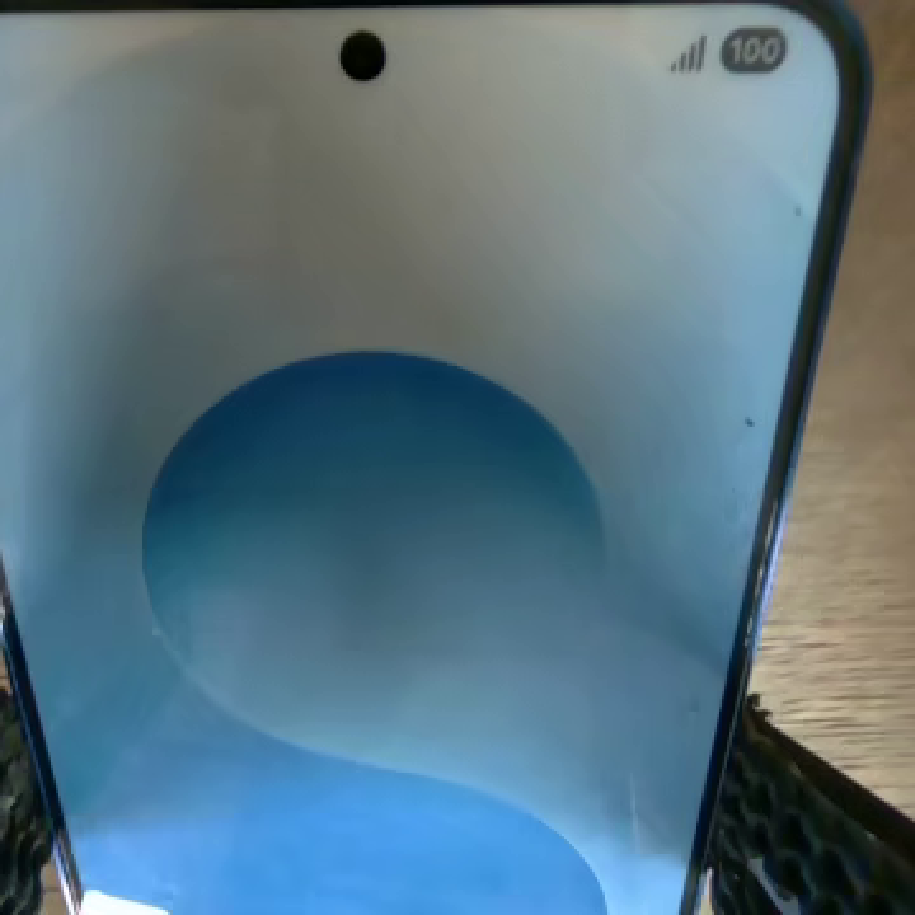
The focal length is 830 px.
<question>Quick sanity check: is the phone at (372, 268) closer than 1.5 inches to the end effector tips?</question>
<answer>nope</answer>
